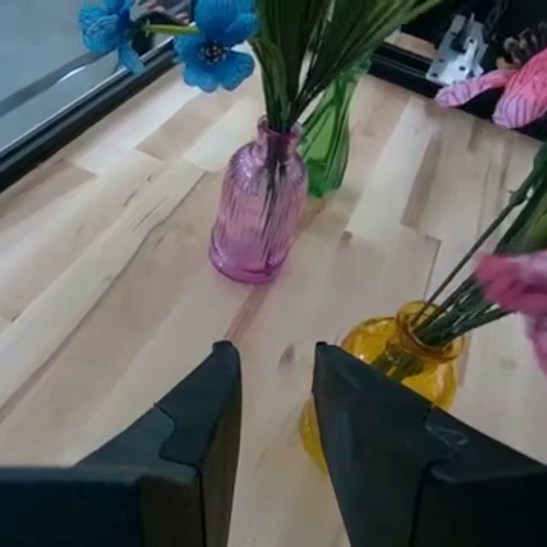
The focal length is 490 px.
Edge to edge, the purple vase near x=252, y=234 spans 5.9 centimeters.
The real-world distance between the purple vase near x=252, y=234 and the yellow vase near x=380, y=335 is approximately 13.7 centimeters.
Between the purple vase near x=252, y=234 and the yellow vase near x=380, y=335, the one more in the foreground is the yellow vase.
